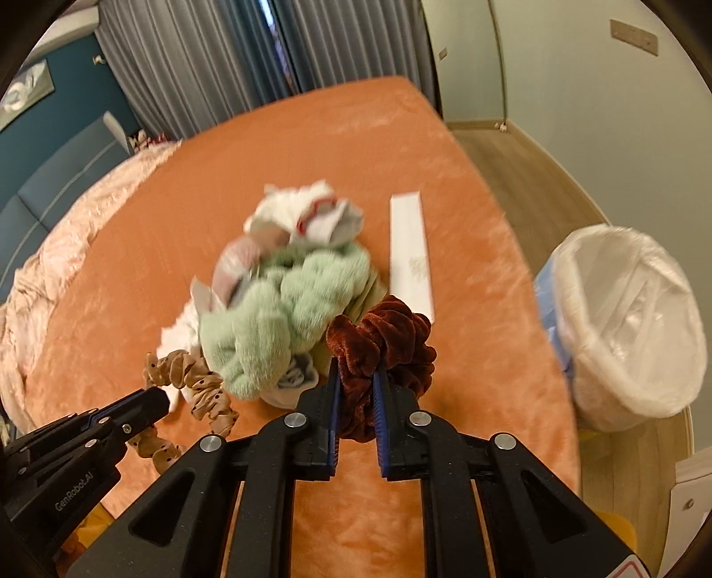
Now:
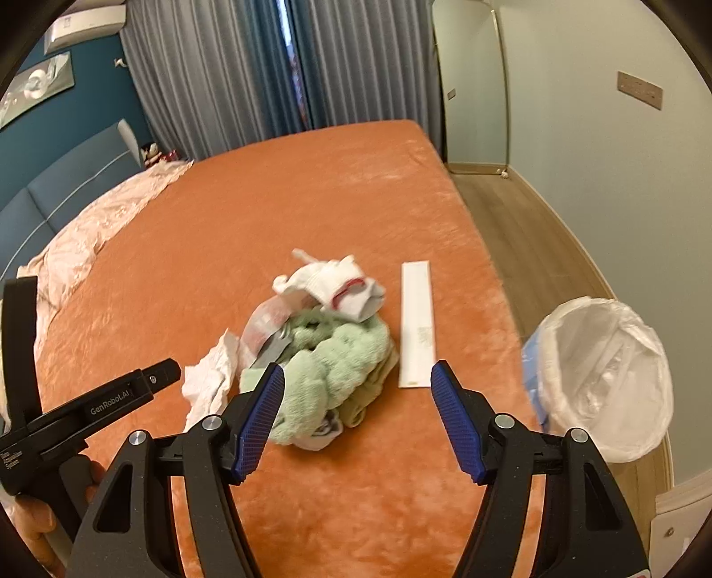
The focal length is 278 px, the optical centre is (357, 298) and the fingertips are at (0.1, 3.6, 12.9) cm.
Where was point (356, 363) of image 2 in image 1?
[326, 292]
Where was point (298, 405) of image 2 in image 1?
[251, 345]
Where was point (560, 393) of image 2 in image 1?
[588, 326]
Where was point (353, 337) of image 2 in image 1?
[324, 264]
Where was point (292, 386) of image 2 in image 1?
[243, 321]
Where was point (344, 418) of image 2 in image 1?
[319, 365]
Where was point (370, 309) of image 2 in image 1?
[344, 233]
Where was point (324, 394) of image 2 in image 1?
[286, 331]
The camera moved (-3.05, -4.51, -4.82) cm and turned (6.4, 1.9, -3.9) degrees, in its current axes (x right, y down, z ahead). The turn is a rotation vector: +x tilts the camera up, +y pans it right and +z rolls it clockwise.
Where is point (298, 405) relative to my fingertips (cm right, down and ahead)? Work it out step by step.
Match in image 1: (251, 345)
Lens distortion: small
Corrected for the turn = (251, 345) rotated by (-6.4, -1.9, 3.9) degrees = (233, 371)
Parallax in x = 233 − 298 = -65 px
Pixels from centre = 233 − 357 = -124 px
Depth = (focal length × move right − pixels from centre × move ahead) / parallax = (278 × (-3.05) − (-124) × (-4.82)) / (-65) = (-847.9 − 597.68) / (-65) = -1445.58 / (-65) = 22.2 cm
Right of the camera ≈ -5.1 cm
Down from the camera ≈ 9.2 cm
Offset = (right, down, depth) − fingertips = (-5.1, 9.2, 22.2) − (0.1, 3.6, 12.9) = (-5.2, 5.6, 9.3) cm
If I closed now, would that point be between the fingertips? no
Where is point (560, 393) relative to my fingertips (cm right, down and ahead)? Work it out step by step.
Match in image 1: (588, 326)
Lens distortion: too large to triangulate
Estimated depth ≈ 22.9 cm
Right of the camera ≈ 22.2 cm
Down from the camera ≈ 10.3 cm
Offset = (right, down, depth) − fingertips = (22.2, 10.3, 22.9) − (0.1, 3.6, 12.9) = (22.1, 6.7, 10.0) cm
If I closed now, would that point be between the fingertips? no
